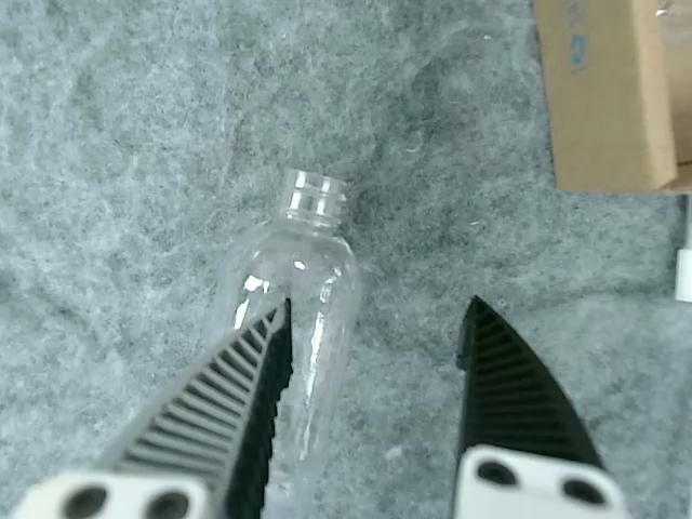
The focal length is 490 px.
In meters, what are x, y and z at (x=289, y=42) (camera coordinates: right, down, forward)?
(-0.017, -0.067, 0.149)

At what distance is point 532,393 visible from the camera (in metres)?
0.096

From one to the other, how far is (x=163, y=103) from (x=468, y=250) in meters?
0.106

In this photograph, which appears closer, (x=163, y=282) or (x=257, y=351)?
(x=257, y=351)

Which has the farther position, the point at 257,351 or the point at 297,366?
the point at 297,366

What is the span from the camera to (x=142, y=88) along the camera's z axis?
0.152 meters

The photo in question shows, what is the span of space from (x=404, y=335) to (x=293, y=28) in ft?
0.332

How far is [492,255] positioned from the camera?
15.4cm

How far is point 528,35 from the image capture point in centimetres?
14.6

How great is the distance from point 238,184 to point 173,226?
2.5 centimetres

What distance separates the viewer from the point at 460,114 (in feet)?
0.489

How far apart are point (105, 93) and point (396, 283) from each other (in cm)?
10.9

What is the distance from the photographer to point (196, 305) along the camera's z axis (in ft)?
0.520

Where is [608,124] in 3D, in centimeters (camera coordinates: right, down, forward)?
(6.5, -3.5, 12.2)

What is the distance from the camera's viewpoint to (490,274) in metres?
0.155

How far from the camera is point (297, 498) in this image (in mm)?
166

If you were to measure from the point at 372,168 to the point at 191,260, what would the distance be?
6.5 cm

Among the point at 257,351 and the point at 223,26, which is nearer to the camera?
the point at 257,351

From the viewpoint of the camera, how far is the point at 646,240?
5.98 inches

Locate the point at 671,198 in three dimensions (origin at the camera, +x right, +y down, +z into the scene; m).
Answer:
(0.100, -0.020, 0.150)

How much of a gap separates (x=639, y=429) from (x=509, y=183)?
0.091m
